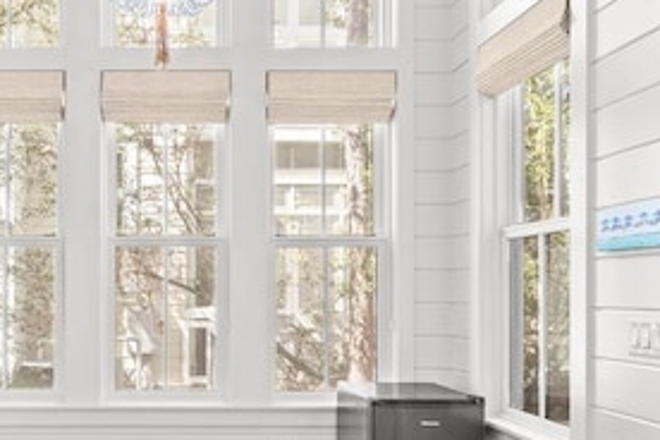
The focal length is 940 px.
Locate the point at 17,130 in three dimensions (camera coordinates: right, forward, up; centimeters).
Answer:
(-149, 436, 44)

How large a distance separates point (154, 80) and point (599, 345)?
2.31m

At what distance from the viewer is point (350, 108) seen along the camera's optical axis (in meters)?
4.55

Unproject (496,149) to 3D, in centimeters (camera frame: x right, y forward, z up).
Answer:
(68, 420, 29)

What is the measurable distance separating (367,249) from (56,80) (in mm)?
1683

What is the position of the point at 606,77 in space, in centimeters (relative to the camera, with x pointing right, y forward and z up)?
(84, 319, 44)

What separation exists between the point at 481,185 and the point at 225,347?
1367 millimetres

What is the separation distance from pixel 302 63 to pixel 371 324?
1288mm

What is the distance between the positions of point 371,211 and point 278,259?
0.51 m

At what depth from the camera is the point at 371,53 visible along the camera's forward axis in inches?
182

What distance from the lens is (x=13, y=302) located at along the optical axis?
4.30 meters

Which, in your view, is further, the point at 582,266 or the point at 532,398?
the point at 532,398

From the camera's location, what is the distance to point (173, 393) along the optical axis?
14.5 ft

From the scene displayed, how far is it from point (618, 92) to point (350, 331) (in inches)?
75.8

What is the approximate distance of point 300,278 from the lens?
4.56 m

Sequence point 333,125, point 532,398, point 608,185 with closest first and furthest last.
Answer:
point 608,185 < point 532,398 < point 333,125

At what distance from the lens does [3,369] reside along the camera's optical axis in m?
4.26

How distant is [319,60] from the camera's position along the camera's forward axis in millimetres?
4578

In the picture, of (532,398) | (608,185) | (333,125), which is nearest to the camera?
(608,185)

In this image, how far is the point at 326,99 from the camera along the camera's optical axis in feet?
14.8

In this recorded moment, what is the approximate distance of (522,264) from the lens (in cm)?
401

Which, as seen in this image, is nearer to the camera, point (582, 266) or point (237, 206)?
point (582, 266)

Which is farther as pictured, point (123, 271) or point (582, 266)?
point (123, 271)
